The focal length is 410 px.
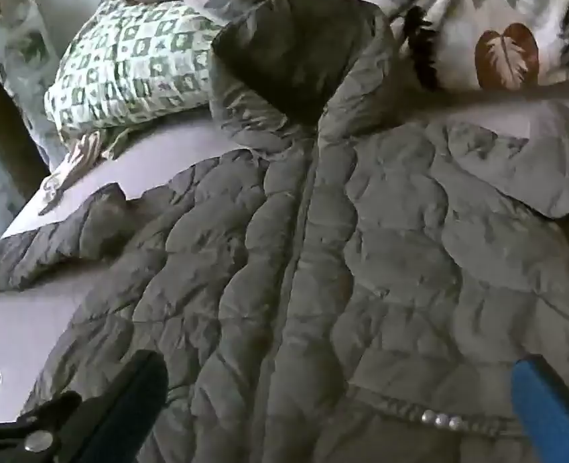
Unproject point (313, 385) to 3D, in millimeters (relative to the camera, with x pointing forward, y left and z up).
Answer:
(294, -20, -115)

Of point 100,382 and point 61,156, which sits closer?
point 100,382

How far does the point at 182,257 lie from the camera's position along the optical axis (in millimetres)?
451

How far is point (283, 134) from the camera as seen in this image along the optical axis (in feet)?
1.899

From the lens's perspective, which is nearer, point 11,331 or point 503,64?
point 11,331

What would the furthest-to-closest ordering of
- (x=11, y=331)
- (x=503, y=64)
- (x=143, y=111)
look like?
(x=143, y=111), (x=503, y=64), (x=11, y=331)

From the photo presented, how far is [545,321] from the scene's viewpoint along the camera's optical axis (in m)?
0.266

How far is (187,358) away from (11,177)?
1105 millimetres

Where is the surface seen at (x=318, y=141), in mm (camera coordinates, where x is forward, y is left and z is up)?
(566, -46, 125)

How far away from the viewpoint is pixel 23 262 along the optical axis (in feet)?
1.863

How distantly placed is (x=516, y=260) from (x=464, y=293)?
5.8 centimetres

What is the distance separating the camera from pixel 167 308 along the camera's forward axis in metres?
0.398

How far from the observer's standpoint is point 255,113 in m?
0.582

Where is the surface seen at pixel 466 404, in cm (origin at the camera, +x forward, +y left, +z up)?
(24.3, -11.9, -11.8)

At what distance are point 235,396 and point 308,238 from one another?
0.186 meters

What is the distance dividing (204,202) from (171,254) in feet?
0.316

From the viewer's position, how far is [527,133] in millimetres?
490

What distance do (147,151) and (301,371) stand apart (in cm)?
59.8

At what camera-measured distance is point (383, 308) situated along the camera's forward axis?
0.334 metres

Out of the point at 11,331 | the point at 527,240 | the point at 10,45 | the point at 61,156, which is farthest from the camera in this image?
the point at 61,156

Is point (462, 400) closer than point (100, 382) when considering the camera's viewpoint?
Yes

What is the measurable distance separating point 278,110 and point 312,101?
7.7 centimetres

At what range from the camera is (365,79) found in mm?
537
